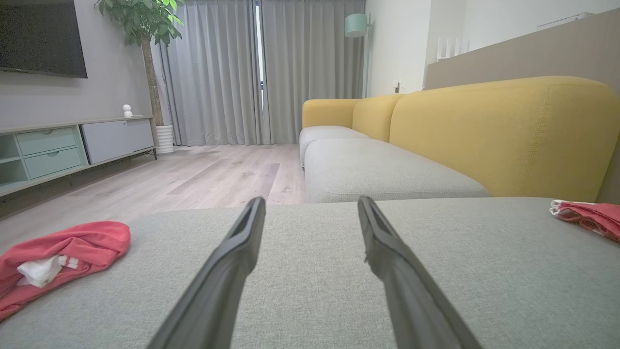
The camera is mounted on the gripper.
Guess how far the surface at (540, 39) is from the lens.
0.9 m

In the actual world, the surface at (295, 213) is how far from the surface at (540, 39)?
1.2 m

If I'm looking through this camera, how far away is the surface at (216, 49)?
3.4 m

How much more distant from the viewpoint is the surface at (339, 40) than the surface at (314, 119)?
0.5 m

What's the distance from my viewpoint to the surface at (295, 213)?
0.5 m

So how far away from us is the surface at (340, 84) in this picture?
3.6 m

